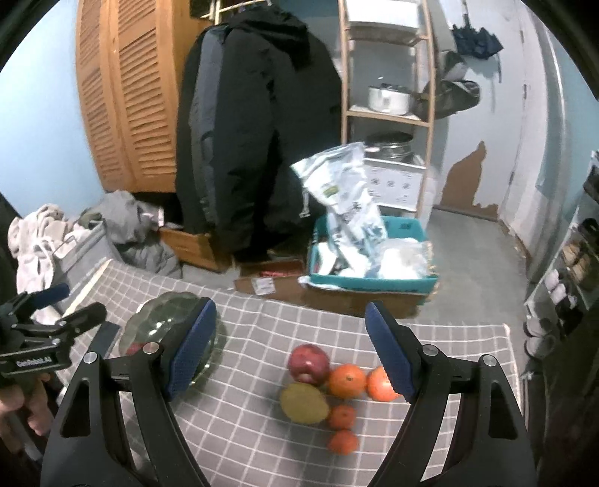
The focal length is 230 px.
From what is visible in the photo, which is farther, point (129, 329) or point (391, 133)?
point (391, 133)

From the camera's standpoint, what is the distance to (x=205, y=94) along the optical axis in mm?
514

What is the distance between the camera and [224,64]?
46.6 cm

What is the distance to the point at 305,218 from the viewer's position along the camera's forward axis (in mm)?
689

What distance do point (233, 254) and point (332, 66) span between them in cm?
91.9

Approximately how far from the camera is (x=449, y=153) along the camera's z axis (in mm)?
1197

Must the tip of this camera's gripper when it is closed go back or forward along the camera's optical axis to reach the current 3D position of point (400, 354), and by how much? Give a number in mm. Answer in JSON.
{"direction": "back", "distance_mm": 57}

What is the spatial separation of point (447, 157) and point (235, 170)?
56.07 inches

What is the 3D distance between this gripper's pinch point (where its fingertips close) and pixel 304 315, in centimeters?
33.2

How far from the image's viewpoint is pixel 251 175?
59.1 cm

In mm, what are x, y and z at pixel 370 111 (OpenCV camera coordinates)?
(265, -428, 636)

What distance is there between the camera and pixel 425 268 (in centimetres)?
51.8

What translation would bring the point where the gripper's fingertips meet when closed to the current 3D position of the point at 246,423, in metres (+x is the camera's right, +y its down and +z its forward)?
(-0.071, 0.254, 0.154)

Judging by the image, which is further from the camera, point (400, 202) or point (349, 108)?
point (400, 202)

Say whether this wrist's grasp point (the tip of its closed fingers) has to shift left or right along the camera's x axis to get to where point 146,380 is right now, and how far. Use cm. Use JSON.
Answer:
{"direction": "left", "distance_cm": 4.7}

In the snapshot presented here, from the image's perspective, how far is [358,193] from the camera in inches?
25.21

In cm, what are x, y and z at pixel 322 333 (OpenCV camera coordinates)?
(6.2, 17.5, 41.9)

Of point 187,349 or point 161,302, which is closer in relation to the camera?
point 187,349

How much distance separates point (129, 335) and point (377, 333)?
512mm

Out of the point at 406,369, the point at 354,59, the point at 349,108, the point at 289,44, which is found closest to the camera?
the point at 406,369

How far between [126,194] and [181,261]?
1.466ft

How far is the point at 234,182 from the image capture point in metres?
0.580

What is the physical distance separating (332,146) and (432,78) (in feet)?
1.386

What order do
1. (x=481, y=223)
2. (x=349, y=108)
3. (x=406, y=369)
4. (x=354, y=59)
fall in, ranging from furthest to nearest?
(x=481, y=223) → (x=354, y=59) → (x=349, y=108) → (x=406, y=369)

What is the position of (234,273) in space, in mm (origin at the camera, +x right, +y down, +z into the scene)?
(-260, 147, 1070)

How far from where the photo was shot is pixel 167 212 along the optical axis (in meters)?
1.076

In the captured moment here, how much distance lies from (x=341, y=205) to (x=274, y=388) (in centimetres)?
43.9
